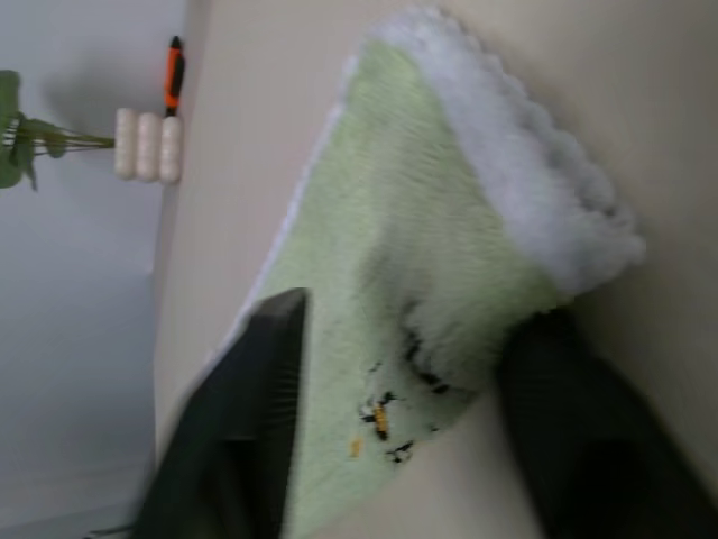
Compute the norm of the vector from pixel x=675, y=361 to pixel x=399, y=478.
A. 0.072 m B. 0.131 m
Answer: A
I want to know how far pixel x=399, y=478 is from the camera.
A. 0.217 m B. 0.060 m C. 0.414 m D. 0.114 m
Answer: D
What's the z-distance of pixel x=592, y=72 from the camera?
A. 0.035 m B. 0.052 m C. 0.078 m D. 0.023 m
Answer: C
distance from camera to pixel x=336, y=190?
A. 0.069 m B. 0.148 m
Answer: B
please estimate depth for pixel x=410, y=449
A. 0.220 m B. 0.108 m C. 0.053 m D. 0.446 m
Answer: B
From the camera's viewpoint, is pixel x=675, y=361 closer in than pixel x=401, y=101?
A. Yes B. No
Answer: A
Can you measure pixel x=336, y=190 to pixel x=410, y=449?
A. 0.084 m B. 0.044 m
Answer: A
